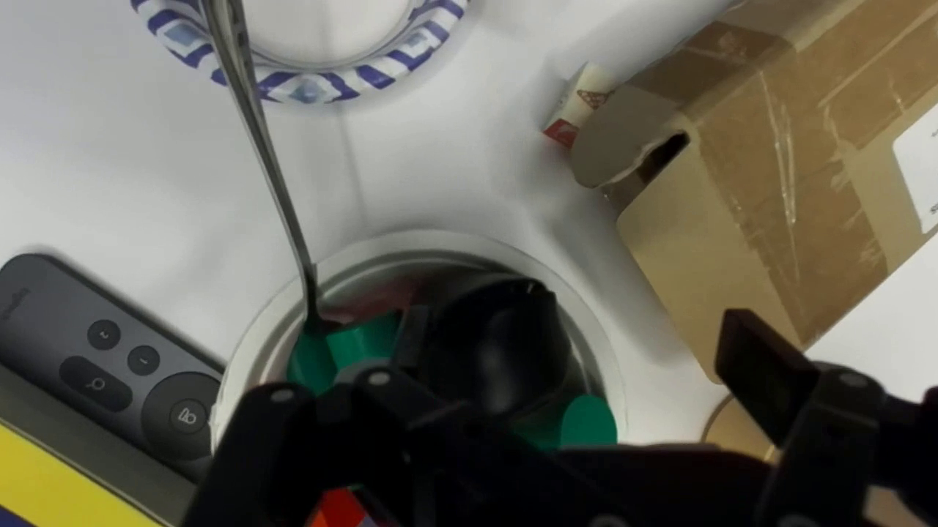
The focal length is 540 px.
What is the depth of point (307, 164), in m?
0.255
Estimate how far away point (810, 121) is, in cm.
21.0
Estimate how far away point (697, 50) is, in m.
0.217
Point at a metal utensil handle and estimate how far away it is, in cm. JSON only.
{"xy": [267, 154], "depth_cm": 17.9}
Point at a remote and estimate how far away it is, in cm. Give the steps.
Location: (95, 352)
Opposite edges: (78, 410), (137, 312)
Apparent size = √((137 − 78)² + (410 − 312)²) = 114 px
Actual size ≈ 4.8 cm
Depth = focal length × actual size / apparent size = 540 × 4.8 / 114 = 22.7 cm
